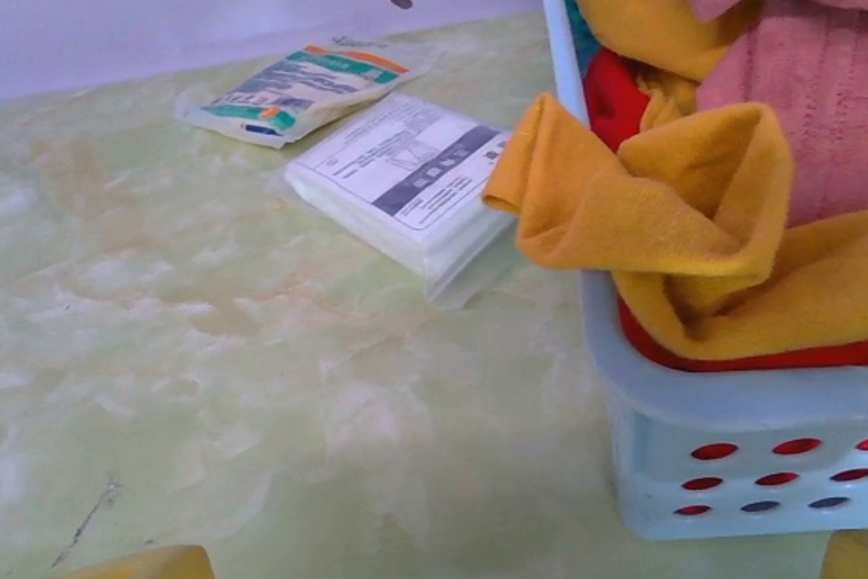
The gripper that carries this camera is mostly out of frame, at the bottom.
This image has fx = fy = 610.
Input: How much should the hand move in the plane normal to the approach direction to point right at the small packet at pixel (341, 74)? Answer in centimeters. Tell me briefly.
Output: Shift 9.1 cm to the left and 6.0 cm up.
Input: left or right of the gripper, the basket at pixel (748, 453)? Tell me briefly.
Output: The basket at pixel (748, 453) lies to the gripper's right.
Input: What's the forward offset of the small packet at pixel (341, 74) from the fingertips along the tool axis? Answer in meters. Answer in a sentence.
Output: The fingertips would draw even with the small packet at pixel (341, 74) after a forward move of 0.290 m.
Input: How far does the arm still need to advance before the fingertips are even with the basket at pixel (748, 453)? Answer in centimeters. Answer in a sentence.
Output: The gripper's remaining advance to be level with the basket at pixel (748, 453) is 2.2 cm.
